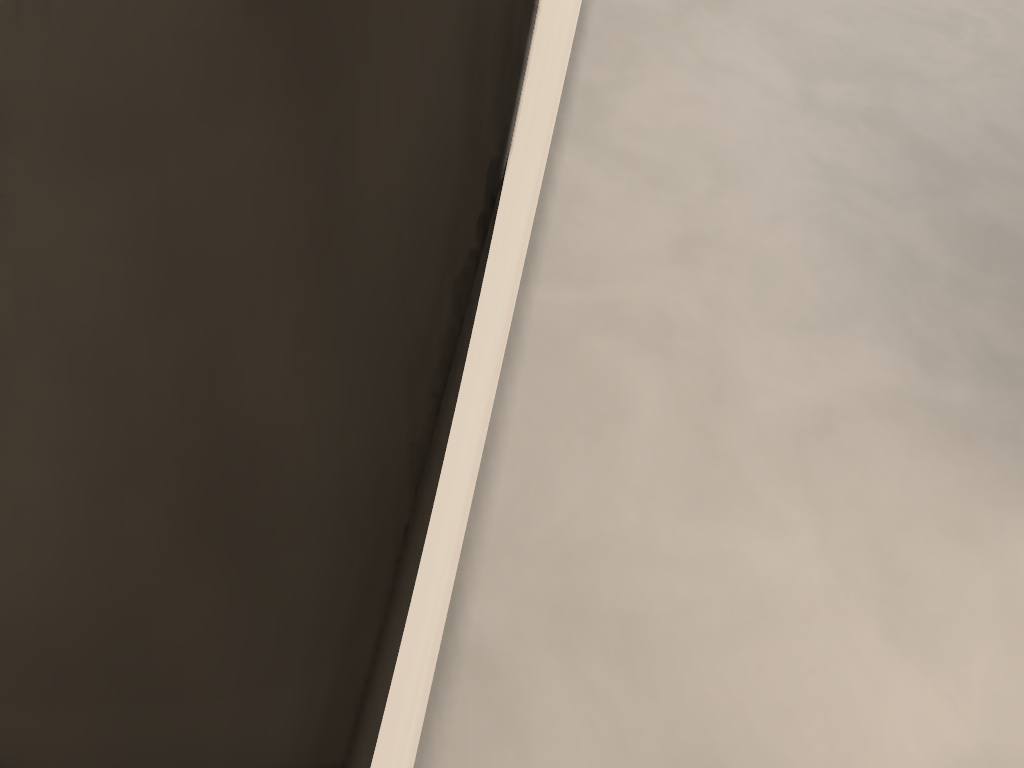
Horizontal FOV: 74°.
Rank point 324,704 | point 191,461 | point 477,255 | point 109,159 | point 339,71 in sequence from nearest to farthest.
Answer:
point 109,159 < point 191,461 < point 339,71 < point 324,704 < point 477,255

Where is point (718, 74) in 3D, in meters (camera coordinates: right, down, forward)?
(0.628, -0.941, 2.051)

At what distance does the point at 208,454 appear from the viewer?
25.5 centimetres

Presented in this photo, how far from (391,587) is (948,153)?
6.581ft

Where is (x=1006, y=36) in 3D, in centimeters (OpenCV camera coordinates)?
(176.4, -124.0, 240.8)

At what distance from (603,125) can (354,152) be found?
1.639 metres

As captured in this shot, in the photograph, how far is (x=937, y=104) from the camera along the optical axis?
2123mm

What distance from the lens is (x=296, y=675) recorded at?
0.507 m

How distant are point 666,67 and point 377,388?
72.18 inches

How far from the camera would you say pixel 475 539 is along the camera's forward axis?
1.204 metres

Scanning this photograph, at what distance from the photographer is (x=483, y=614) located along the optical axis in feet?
3.735

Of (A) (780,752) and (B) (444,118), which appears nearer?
(B) (444,118)

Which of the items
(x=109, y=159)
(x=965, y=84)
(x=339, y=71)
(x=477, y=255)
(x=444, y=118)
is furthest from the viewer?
(x=965, y=84)

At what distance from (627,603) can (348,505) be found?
0.755 metres

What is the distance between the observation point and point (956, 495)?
4.538 ft

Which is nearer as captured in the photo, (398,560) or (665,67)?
(398,560)

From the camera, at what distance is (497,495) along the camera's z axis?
125.2 cm

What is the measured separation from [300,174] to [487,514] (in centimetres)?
100.0

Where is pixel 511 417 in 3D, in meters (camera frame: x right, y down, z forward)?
(-0.001, 0.067, 1.342)

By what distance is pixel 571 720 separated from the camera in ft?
3.516

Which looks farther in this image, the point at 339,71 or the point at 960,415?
the point at 960,415

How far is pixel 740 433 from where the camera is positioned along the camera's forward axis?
1393 mm

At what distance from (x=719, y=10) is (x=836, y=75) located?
443 millimetres
